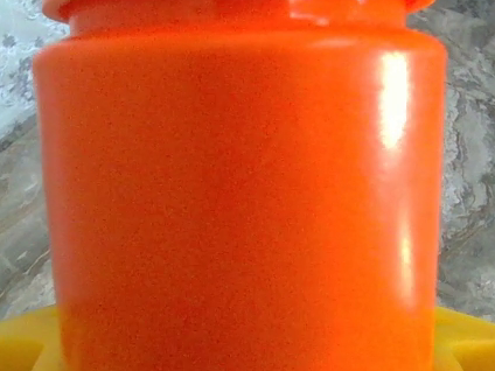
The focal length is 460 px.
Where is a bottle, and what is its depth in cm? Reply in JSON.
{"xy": [238, 207], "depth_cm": 4.7}
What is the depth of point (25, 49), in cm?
44.0
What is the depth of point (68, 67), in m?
0.05
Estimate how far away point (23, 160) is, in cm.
43.0
